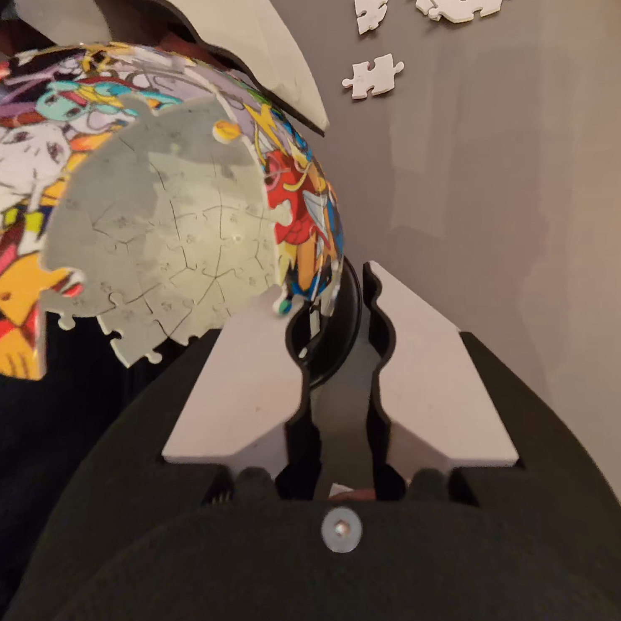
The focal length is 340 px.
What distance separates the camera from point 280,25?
0.336 feet

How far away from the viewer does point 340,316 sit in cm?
17.3

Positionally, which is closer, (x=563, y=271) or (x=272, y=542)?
(x=272, y=542)

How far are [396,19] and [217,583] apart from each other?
0.917 feet

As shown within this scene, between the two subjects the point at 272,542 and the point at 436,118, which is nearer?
the point at 272,542

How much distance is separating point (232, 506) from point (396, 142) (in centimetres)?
18.9

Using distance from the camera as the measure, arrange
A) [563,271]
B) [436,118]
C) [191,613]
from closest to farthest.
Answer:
[191,613] → [563,271] → [436,118]

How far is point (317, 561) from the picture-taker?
48 millimetres

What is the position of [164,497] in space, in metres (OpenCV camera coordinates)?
(-0.024, 0.031, 0.061)

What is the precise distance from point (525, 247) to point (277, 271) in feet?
0.364

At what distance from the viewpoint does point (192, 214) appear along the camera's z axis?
9.0cm

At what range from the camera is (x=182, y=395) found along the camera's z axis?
0.079m

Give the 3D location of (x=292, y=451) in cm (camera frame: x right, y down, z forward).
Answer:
(-0.3, 3.0, 7.5)

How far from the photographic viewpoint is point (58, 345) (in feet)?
0.752

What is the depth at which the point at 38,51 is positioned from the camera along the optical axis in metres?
0.081

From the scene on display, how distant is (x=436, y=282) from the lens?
0.501 feet

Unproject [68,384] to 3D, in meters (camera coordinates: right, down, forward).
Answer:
(-0.145, 0.044, 0.224)

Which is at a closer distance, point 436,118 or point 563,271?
point 563,271

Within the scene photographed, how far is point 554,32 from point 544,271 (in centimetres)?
12.2

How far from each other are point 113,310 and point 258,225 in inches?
2.98

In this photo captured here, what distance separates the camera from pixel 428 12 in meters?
0.181

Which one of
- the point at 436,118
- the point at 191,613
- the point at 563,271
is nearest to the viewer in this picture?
the point at 191,613

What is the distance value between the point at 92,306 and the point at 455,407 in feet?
0.413
